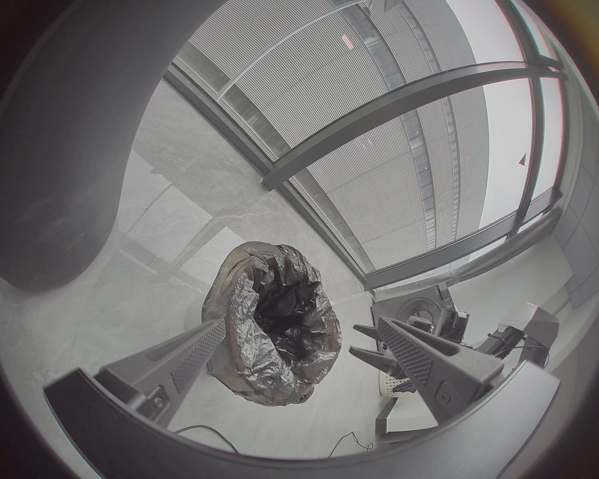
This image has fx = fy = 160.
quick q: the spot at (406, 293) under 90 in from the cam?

Yes.

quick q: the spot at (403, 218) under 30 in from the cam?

No.

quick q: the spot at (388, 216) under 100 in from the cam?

Yes.

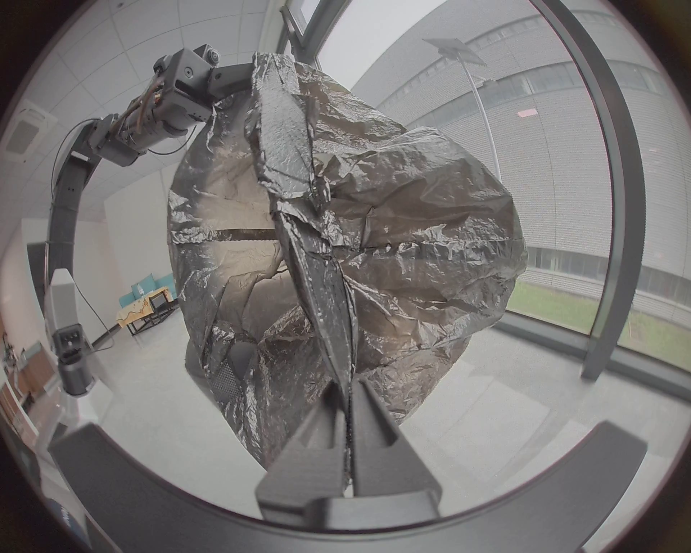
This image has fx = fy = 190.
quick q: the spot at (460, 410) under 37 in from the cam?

Yes.

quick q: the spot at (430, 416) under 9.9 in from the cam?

No.

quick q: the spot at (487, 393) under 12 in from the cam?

No.

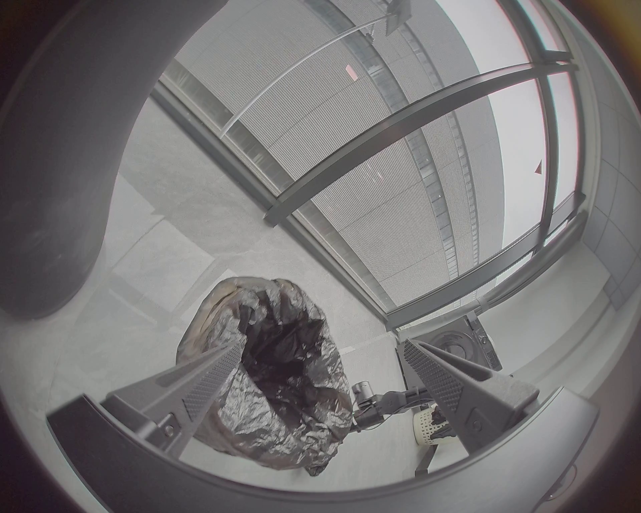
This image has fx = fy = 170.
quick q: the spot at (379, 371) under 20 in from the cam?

No.

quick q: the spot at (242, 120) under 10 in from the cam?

No.

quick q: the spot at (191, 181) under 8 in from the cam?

No.

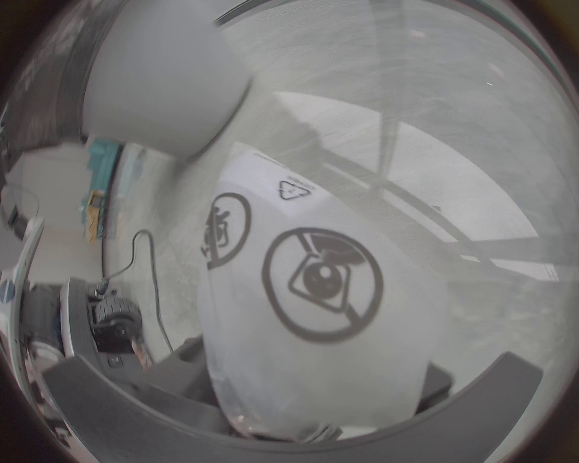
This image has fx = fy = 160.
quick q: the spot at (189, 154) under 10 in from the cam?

Yes.

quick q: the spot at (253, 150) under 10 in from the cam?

Yes.

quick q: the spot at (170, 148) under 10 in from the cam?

Yes.

